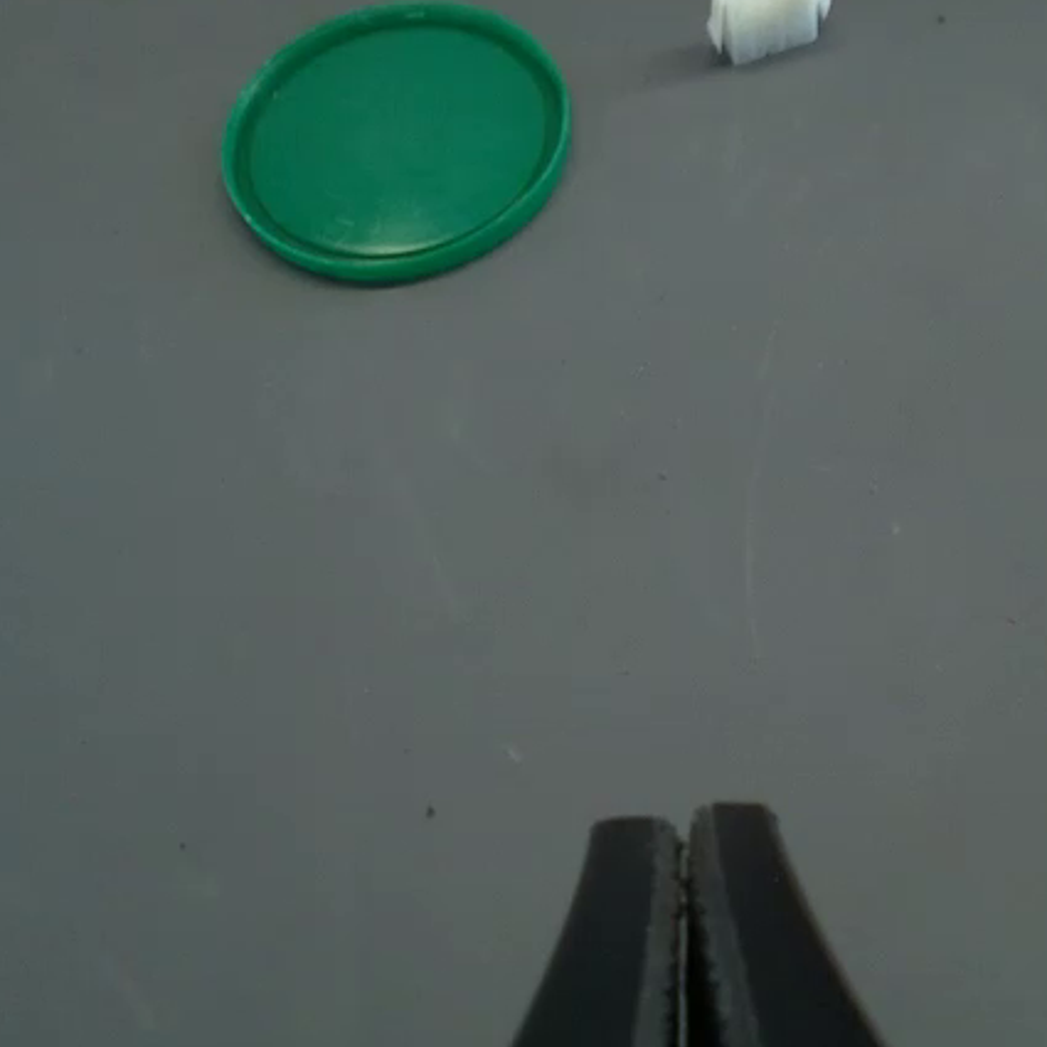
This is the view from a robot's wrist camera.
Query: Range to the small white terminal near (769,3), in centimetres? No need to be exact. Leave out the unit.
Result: 37
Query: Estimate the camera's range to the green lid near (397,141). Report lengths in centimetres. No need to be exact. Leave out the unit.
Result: 38
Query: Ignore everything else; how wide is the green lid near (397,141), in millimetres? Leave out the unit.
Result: 88
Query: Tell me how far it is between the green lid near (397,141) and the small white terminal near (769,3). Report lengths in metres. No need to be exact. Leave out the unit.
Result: 0.10
